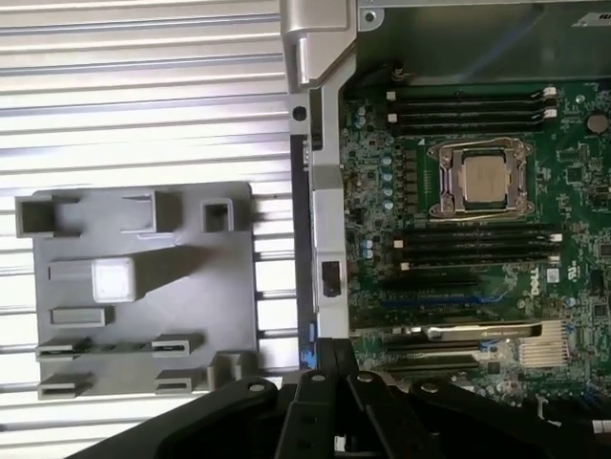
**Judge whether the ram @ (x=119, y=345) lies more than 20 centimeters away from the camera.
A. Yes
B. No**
A

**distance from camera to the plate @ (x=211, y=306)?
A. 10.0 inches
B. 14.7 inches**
B

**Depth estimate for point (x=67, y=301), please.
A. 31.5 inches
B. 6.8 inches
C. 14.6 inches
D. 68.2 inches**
C

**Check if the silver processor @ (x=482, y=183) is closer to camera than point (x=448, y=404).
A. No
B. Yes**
A

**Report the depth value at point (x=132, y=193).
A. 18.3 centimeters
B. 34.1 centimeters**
B

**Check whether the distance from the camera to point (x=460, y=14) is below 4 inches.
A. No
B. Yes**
A

